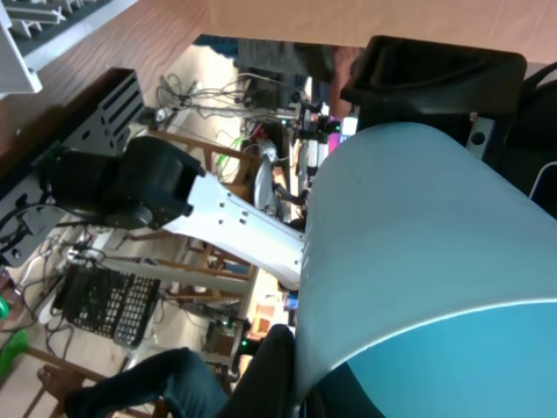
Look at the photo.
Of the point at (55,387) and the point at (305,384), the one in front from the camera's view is the point at (305,384).
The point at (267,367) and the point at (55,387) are 1.67 meters apart.
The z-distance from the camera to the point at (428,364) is 0.11 meters.
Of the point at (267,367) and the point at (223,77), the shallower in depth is the point at (267,367).
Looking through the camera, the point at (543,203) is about 0.16 meters away.
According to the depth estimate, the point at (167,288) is 2.55 meters from the camera.
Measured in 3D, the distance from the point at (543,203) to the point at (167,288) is 2.60 meters.
